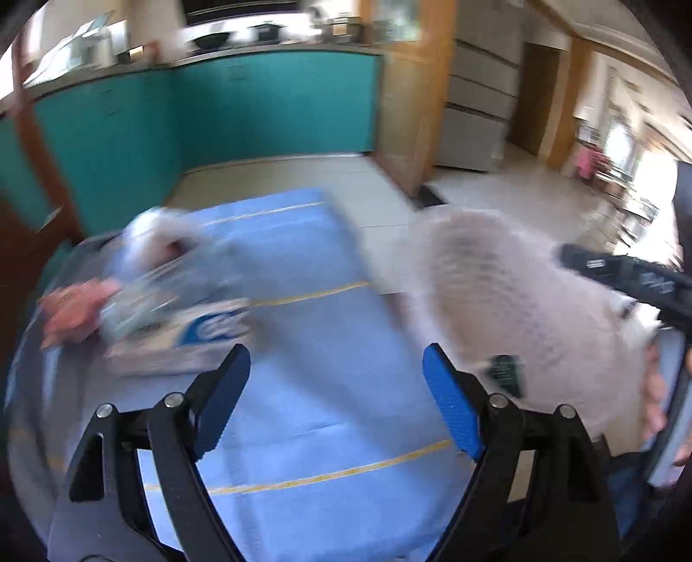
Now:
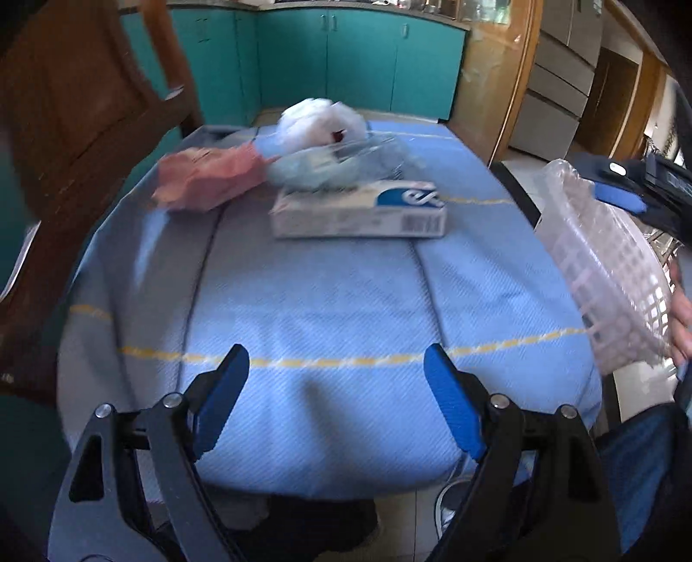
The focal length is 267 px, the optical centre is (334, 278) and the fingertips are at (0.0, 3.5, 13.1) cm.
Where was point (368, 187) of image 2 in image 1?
[176, 320]
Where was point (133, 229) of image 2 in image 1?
[39, 357]
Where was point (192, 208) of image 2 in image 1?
[70, 340]
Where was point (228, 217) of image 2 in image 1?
[93, 349]
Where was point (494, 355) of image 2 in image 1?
[297, 492]
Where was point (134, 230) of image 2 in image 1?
[39, 359]
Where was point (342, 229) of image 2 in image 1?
[158, 368]
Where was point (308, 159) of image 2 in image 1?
[124, 301]
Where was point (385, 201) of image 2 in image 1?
[184, 338]
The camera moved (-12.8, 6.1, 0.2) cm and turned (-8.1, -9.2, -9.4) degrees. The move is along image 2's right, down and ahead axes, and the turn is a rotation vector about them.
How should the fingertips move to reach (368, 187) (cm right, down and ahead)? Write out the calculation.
In image 1: (176, 320)
Lens distortion: too large to triangulate
Estimated depth: about 20.7 cm
Right of the camera: about 2.7 cm
Down from the camera: about -7.4 cm
Offset = (right, down, depth) - fingertips = (2.7, -7.4, 20.7) - (0.0, 3.5, 13.1) = (2.7, -10.9, 7.6) cm
Would closing now pinch that exact spot? no
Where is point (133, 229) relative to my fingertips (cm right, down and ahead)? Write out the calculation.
In image 1: (39, 357)
Lens distortion: too large to triangulate
Estimated depth: about 20.7 cm
Right of the camera: about -20.1 cm
Down from the camera: about -4.9 cm
Offset = (right, down, depth) - fingertips = (-20.1, -4.9, 20.7) - (0.0, 3.5, 13.1) = (-20.1, -8.4, 7.6) cm
Would closing now pinch that exact spot? no
